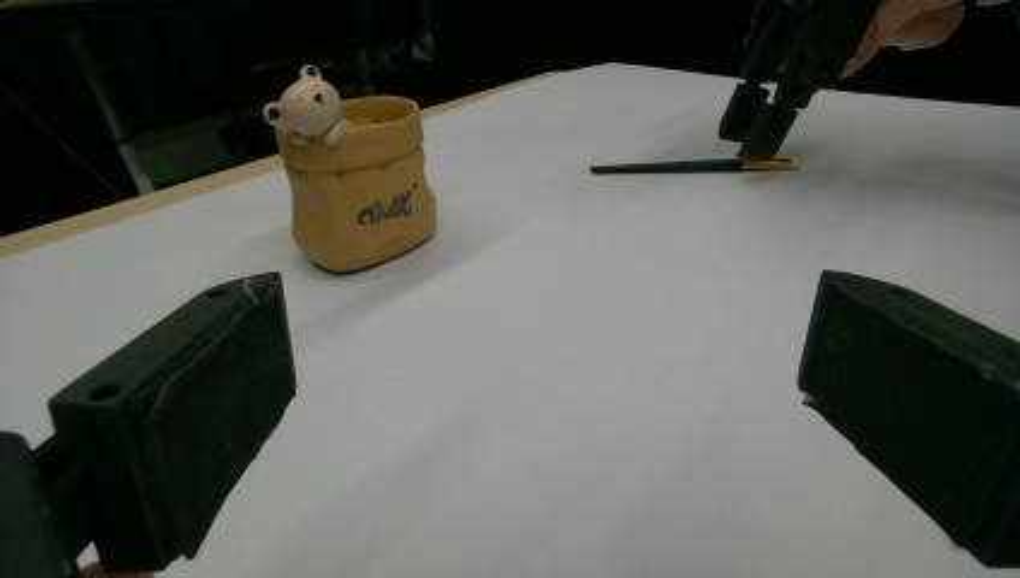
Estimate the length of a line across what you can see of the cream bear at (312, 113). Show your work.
True size: about 2.9 cm
Edge pixels: (292, 134), (335, 89)
Size in the image = sqrt((335 - 292)^2 + (134 - 89)^2) = 62 px
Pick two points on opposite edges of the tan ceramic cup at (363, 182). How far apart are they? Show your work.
True size: about 7.2 cm
Edge pixels: (292, 195), (425, 172)
Size in the image = sqrt((425 - 292)^2 + (195 - 172)^2) = 135 px
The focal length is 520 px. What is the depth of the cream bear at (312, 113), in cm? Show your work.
Distance = focal length * true size / size in the image = 520 * 2.9 / 62 = 24.3 cm
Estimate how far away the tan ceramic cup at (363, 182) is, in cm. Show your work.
Distance = focal length * true size / size in the image = 520 * 7.2 / 135 = 27.7 cm
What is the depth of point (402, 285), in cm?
28.2
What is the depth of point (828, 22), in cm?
29.2
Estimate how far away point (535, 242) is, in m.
0.312
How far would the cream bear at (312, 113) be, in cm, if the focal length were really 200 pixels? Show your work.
Distance = focal length * true size / size in the image = 200 * 2.9 / 62 = 9.4 cm
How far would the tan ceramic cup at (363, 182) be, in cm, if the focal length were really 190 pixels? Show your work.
Distance = focal length * true size / size in the image = 190 * 7.2 / 135 = 10.1 cm
